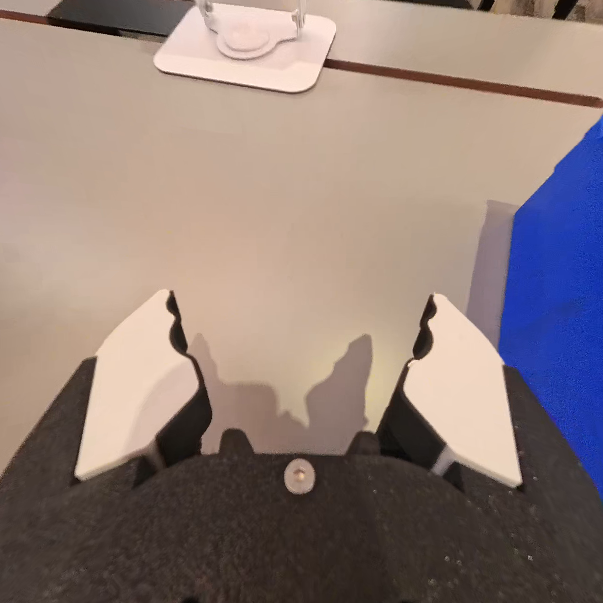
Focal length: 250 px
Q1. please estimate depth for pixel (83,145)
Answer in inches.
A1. 11.7 in.

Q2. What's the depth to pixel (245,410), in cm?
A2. 19.7 cm.

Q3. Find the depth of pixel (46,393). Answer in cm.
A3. 20.5 cm.

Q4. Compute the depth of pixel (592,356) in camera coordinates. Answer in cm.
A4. 12.2 cm.

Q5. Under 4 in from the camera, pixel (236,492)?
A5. Yes.

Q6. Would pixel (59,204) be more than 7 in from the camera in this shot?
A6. Yes.

